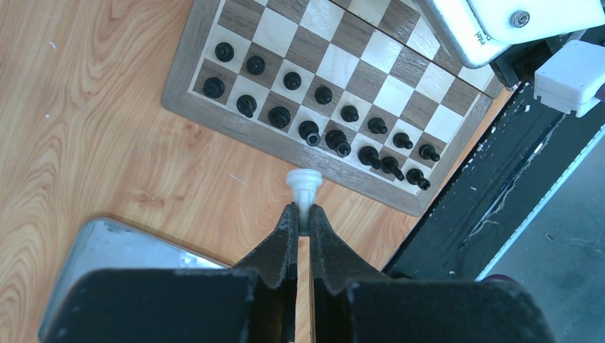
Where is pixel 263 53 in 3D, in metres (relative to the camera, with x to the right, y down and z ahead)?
(-0.038, -0.104, 0.267)

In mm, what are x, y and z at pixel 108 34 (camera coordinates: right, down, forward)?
(-176, -123, 269)

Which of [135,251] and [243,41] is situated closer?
[243,41]

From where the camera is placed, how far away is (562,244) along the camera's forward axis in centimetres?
41.1

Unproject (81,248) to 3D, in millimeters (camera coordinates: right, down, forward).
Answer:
(-241, 78, 326)

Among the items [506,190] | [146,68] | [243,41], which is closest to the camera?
[243,41]

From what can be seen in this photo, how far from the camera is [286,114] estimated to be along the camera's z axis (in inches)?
11.02

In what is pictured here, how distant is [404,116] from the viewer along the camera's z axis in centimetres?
30.2

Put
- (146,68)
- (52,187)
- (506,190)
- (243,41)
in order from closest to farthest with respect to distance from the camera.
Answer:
(243,41) → (146,68) → (52,187) → (506,190)

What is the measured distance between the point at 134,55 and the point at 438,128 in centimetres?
29.7

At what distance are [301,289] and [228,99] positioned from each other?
24.8cm

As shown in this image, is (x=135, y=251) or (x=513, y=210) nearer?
(x=135, y=251)

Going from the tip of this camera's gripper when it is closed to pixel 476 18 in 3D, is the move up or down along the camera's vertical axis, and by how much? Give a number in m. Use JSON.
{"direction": "up", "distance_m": 0.073}

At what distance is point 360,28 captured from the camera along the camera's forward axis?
0.882ft

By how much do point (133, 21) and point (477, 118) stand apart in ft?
1.107

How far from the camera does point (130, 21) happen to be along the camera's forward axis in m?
0.268

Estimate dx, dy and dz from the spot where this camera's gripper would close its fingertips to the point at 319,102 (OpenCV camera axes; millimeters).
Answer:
(12, -83, 133)

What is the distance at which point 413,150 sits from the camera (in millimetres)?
315

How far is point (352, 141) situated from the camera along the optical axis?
304mm

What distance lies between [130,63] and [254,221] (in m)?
0.197

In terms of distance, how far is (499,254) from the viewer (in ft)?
1.324

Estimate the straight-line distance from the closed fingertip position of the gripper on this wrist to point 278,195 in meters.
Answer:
0.195

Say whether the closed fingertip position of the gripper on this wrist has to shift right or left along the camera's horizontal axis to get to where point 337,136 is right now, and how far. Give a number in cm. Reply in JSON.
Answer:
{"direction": "right", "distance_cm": 2.9}

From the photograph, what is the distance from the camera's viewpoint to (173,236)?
13.52 inches

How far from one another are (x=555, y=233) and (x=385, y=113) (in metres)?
0.305

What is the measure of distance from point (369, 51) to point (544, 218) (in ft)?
1.052

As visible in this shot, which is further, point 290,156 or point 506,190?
point 506,190
